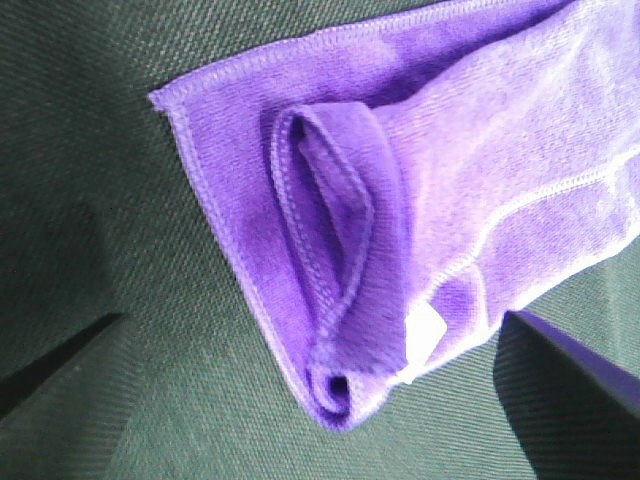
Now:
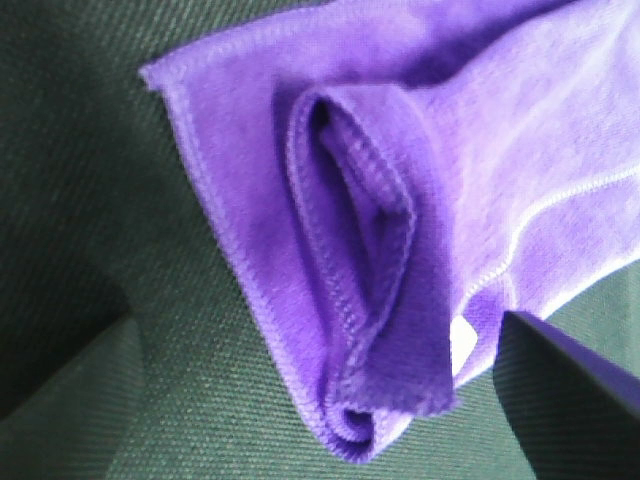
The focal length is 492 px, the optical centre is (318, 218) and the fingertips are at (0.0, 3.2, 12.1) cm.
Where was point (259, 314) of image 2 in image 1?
[252, 298]
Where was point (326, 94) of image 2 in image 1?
[300, 111]
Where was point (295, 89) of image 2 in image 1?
[279, 107]
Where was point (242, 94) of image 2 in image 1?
[234, 112]
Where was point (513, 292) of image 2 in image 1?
[482, 283]
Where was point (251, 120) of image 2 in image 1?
[242, 133]
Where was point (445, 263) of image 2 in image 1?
[399, 248]
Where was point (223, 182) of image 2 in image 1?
[219, 185]
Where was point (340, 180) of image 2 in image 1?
[314, 182]
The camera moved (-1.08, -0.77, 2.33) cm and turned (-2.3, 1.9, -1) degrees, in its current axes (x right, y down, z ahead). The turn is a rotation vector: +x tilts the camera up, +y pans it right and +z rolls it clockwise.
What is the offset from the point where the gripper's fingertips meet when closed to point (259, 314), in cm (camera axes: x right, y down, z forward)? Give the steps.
Match in image 1: (252, 298)
Lens distortion: small
Without the rotation = (252, 298) rotated by (2.3, -1.9, 1) degrees = (235, 277)
Parallax in y = 277 − 314 = -37 px
Pixels from centre = 277 − 218 = 59 px
Depth = (focal length × move down − pixels from centre × move ahead) / parallax = (492 × (-0.77) − 59 × 2.33) / (-37) = (-378.84 − 137.47) / (-37) = -516.31 / (-37) = 14.0 cm
Right of the camera = (x − centre x) × depth / focal length = (259 − 318) × 14.0 / 492 = -1.7 cm
Down from the camera = (y − centre y) × depth / focal length = (314 − 218) × 14.0 / 492 = 2.7 cm
Offset = (right, down, depth) − fingertips = (-1.7, 2.7, 14.0) − (0.0, 3.2, 12.1) = (-1.7, -0.5, 1.9) cm
Between the fingers? no
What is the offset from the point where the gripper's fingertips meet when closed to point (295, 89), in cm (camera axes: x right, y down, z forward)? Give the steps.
Match in image 1: (279, 107)
Lens distortion: small
Without the rotation = (279, 107) rotated by (2.3, -1.9, 1) degrees = (264, 85)
Parallax in x = 264 − 295 = -31 px
Pixels from centre = 264 − 318 = -54 px
Depth = (focal length × move right − pixels from centre × move ahead) / parallax = (492 × (-1.08) − (-54) × 2.33) / (-31) = (-531.36 − (-125.82)) / (-31) = -405.54 / (-31) = 13.1 cm
Right of the camera = (x − centre x) × depth / focal length = (295 − 318) × 13.1 / 492 = -0.6 cm
Down from the camera = (y − centre y) × depth / focal length = (89 − 218) × 13.1 / 492 = -3.4 cm
Offset = (right, down, depth) − fingertips = (-0.6, -3.4, 13.1) − (0.0, 3.2, 12.1) = (-0.6, -6.6, 1.0) cm
Between the fingers? no
